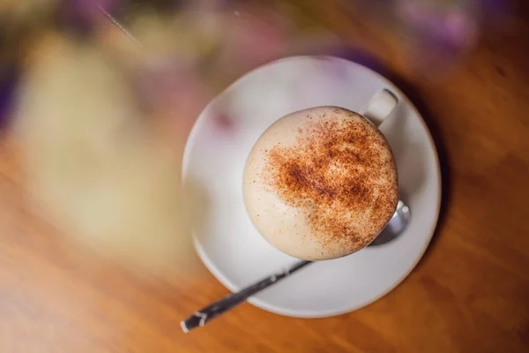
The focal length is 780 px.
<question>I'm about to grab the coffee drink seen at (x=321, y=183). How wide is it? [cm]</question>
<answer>7.9 centimetres</answer>
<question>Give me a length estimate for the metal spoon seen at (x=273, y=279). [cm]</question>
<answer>14.5 centimetres</answer>
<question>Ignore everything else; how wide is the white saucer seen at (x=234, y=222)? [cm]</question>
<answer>14.9 centimetres</answer>
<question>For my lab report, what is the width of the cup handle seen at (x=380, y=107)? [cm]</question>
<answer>1.3 centimetres</answer>
